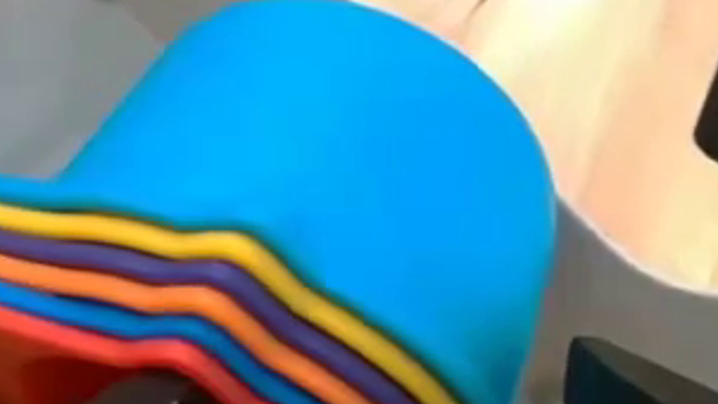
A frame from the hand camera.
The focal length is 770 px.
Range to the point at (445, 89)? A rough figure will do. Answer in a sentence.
The point at (445, 89) is at a depth of 11 cm.
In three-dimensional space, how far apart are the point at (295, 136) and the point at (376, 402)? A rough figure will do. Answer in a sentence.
In the real scene, the point at (295, 136) and the point at (376, 402) are separated by 3 cm, point to point.
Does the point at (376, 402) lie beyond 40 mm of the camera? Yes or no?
yes
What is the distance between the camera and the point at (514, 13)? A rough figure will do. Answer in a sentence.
Relative to the camera, the point at (514, 13) sits at a depth of 23 cm.
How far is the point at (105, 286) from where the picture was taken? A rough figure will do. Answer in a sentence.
The distance between the lens and the point at (105, 286) is 9 cm.
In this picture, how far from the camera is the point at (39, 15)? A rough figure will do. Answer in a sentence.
The distance from the camera to the point at (39, 15) is 17 cm.
